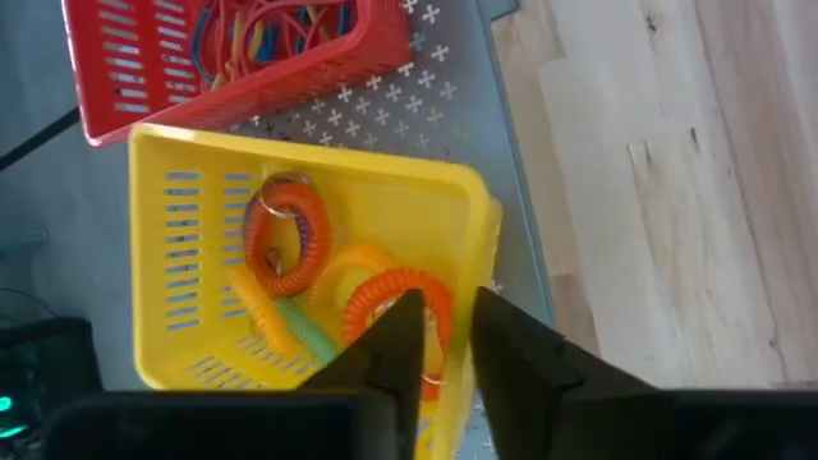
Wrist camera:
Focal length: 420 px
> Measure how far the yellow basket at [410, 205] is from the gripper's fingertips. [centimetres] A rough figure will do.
I'd put it at 6 centimeters.
